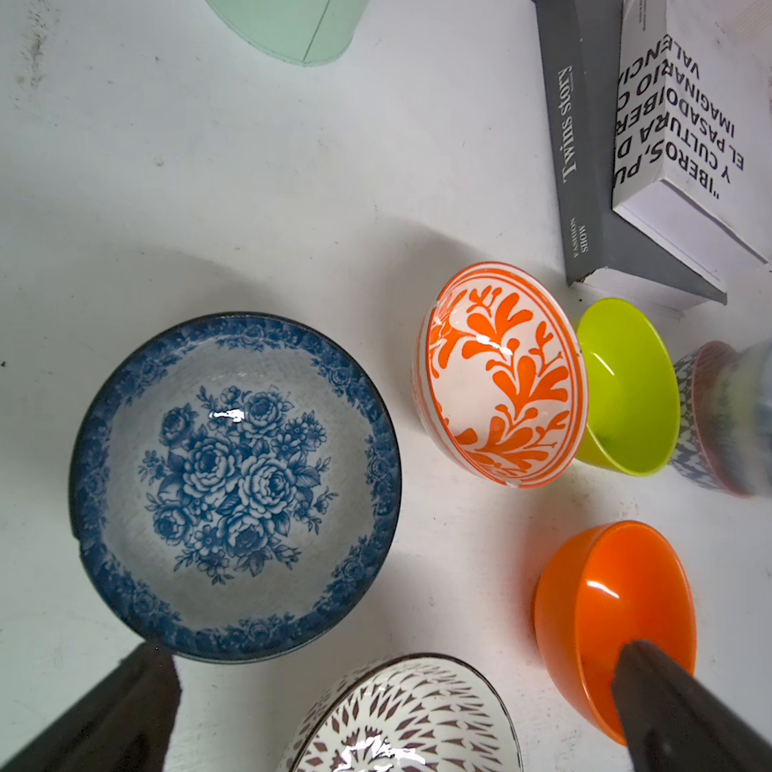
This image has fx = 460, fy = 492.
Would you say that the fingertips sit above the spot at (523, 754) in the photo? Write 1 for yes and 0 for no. 1
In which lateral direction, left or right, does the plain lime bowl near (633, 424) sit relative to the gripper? right
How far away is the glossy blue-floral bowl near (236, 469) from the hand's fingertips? roughly 14.1 cm
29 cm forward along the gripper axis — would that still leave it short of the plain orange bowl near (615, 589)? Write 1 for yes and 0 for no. 0
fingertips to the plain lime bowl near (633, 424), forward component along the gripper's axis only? roughly 23.6 cm
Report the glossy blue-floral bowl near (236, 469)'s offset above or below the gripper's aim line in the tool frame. down by 3.4 cm
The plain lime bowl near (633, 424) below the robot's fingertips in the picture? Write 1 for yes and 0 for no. 0
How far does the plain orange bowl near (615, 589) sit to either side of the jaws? right by 14.3 cm
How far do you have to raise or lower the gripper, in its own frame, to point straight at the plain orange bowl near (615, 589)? down by 15.4 cm
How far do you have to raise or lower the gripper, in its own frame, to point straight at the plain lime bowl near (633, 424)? down by 8.0 cm
